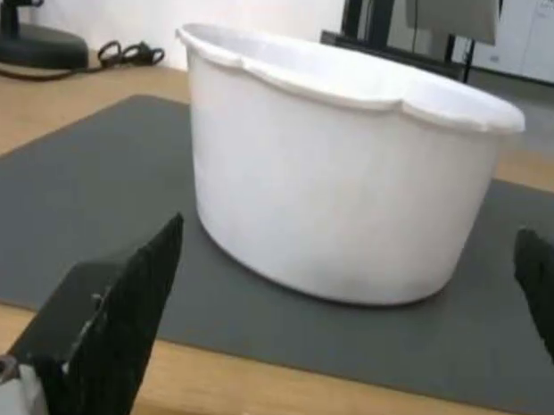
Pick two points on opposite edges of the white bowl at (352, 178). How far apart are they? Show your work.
Actual size ≈ 17.4 cm
Edges: (192, 133), (476, 213)
Size in the image = √((476 - 192)² + (213 - 133)²) = 295 px
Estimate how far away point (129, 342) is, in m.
0.097
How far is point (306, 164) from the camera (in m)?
0.216
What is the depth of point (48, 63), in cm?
57.6
